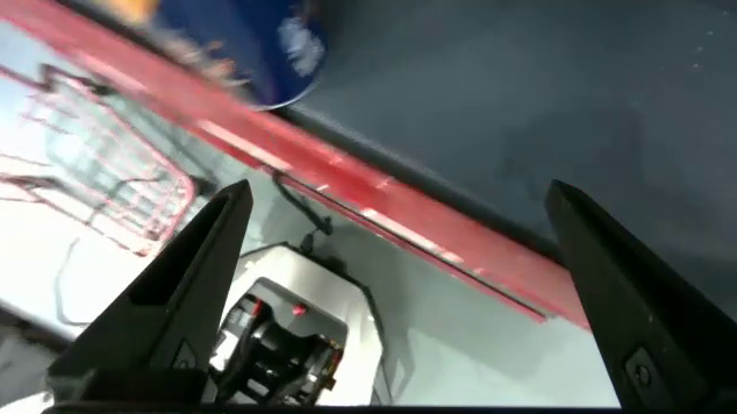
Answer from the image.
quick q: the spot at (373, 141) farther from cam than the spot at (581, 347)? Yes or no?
No
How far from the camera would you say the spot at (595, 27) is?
191 mm or so.
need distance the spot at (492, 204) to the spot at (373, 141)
That's roughly 66 mm.
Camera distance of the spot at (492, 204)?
It's about 186 mm away.
